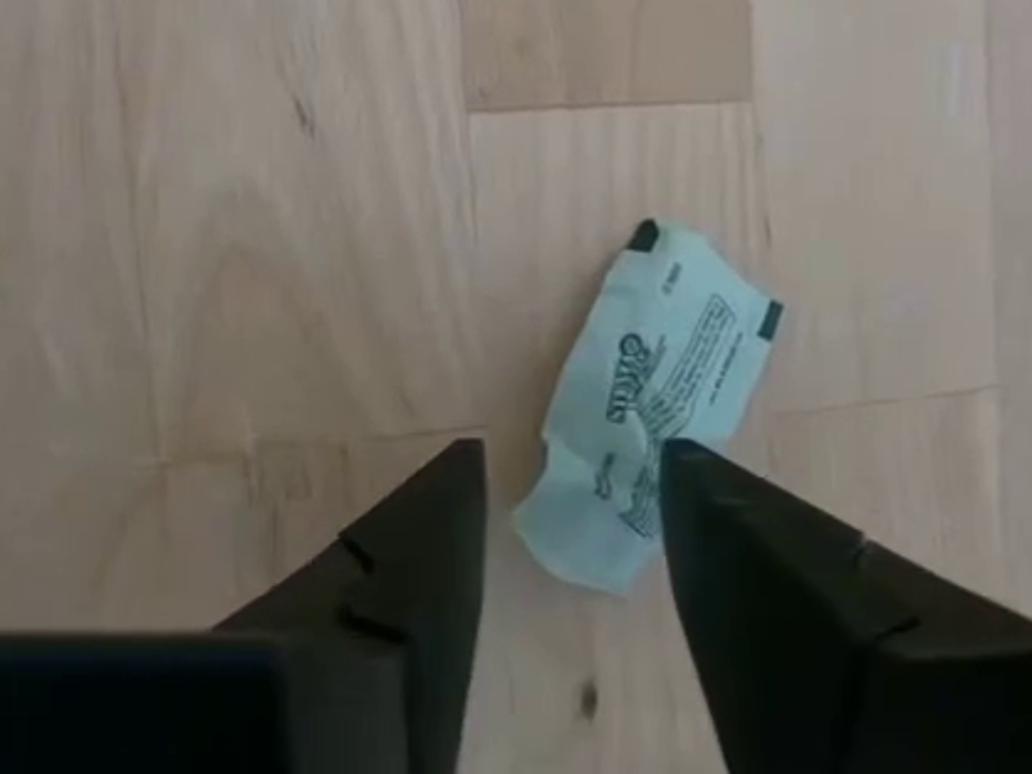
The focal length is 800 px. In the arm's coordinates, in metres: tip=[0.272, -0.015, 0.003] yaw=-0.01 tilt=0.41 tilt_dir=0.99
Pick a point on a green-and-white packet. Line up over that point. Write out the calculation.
Green-and-white packet: at (666, 362)
Where the gripper would land: (537, 450)
Gap right in the picture ≈ 0.021 m
Gap up in the picture ≈ 0.013 m
Picture right, in the arm's axes = (cos(yaw), sin(yaw)) = (cos(-0.01), sin(-0.01)) = (1.000, -0.010)
Picture up, in the arm's axes = (-sin(yaw), cos(yaw)) = (0.010, 1.000)
Move = gap right * picture right + gap up * picture up = 0.021 * (1.000, -0.010) + 0.013 * (0.010, 1.000) = (0.021, 0.013) m
New position = tip + move = (0.272, -0.015) + (0.021, 0.013) = (0.293, -0.002) m
Length of the move = sqrt(0.021^2 + 0.013^2) = 0.025 m
Lined up already (within 0.02 m)? 0.025 >= 0.02, so no
